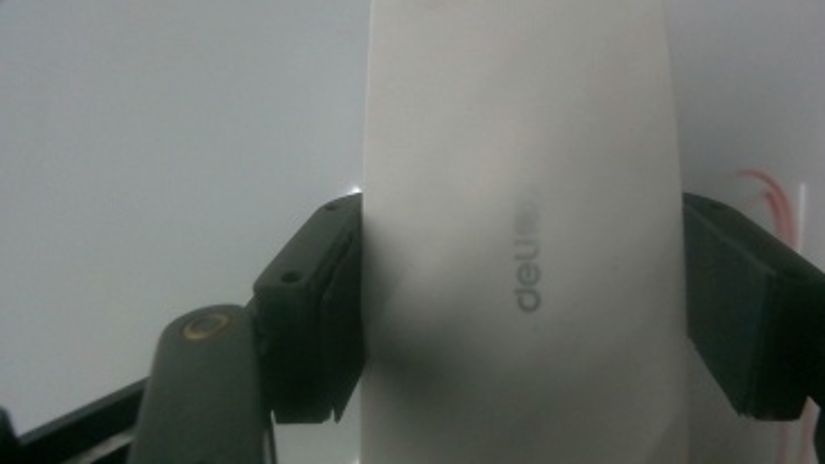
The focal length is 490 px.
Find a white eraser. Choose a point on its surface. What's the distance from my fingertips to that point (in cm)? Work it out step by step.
Where the fingertips would meet: pixel (514, 227), depth ~ 11.4 cm
White eraser: pixel (523, 267), depth ~ 8.9 cm
Forward = object depth - fingertip depth = 8.9 - 11.4 = -2.5 cm
Right of the fingertips ~ 0.0 cm
Down from the fingertips ~ 0.6 cm
Distance = sqrt(forward**2 + right**2 + down**2) = sqrt((-2.5)**2 + 0.0**2 + 0.6**2) = 2.6 cm
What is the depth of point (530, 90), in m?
0.095
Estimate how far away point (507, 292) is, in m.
0.088
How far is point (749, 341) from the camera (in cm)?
7.1
